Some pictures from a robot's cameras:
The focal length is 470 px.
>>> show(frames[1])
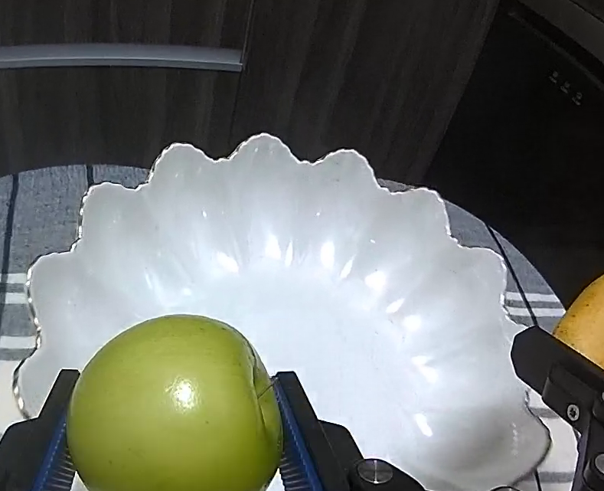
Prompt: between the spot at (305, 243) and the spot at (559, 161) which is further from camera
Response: spot at (559, 161)

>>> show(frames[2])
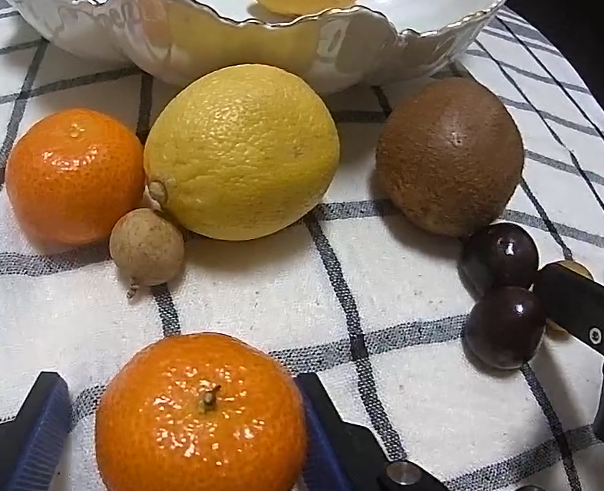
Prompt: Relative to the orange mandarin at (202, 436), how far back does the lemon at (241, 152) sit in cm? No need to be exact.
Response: 4

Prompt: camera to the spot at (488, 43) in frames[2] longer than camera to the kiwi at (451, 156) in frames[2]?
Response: Yes

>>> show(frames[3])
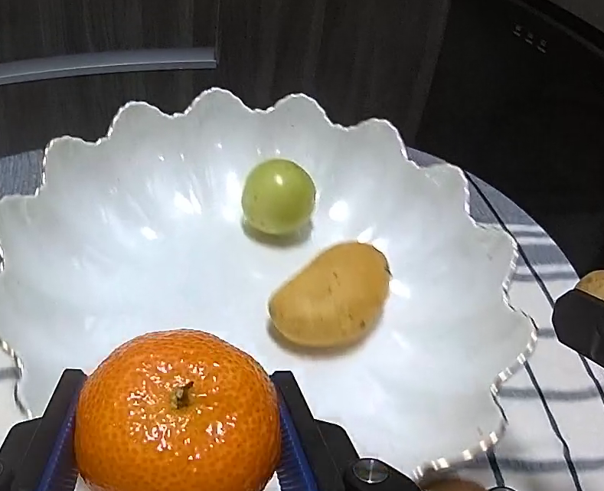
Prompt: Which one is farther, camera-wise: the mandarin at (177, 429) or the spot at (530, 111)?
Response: spot at (530, 111)

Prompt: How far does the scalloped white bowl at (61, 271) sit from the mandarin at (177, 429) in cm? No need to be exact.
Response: 19

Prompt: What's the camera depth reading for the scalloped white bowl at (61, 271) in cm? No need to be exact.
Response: 23

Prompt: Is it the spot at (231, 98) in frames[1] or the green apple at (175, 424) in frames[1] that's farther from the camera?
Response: spot at (231, 98) in frames[1]

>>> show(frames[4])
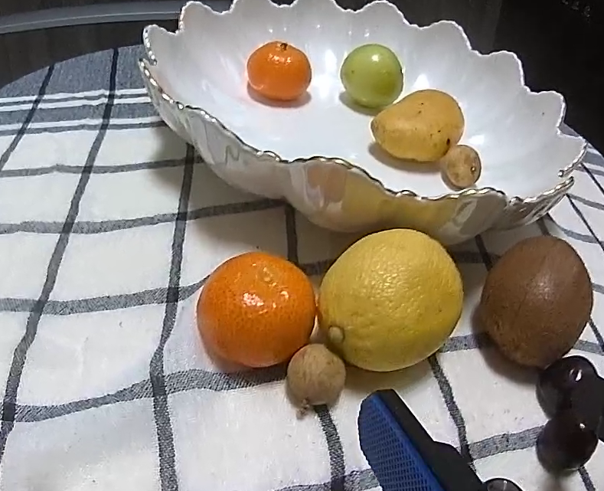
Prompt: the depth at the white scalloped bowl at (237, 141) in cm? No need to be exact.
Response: 19

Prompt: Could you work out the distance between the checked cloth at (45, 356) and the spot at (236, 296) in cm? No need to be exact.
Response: 8

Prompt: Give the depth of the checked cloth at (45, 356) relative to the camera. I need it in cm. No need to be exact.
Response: 17

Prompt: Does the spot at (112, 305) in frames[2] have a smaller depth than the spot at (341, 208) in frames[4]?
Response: Yes

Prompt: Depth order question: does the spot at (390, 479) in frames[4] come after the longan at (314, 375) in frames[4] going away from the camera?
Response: No

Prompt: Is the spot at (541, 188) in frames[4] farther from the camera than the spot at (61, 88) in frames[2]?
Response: Yes

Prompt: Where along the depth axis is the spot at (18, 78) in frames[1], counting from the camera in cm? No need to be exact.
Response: 59

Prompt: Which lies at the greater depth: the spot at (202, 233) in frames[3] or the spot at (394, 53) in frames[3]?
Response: spot at (394, 53) in frames[3]

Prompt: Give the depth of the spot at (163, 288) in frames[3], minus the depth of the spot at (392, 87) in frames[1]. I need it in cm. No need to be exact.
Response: -54

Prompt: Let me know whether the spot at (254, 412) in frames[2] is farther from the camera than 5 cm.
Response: Yes

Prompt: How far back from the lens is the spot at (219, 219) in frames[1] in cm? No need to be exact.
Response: 30

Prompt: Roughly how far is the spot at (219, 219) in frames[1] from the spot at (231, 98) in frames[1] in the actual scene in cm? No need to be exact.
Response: 50

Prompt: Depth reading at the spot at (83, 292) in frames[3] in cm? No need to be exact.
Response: 24

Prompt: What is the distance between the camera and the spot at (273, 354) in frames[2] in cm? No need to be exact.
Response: 14

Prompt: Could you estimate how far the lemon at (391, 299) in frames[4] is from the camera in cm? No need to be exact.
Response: 16

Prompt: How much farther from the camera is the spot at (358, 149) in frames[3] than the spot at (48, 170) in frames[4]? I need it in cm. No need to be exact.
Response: 8

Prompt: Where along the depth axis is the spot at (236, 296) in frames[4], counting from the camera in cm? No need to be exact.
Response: 17

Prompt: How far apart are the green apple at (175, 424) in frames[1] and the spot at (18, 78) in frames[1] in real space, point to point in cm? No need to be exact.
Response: 72

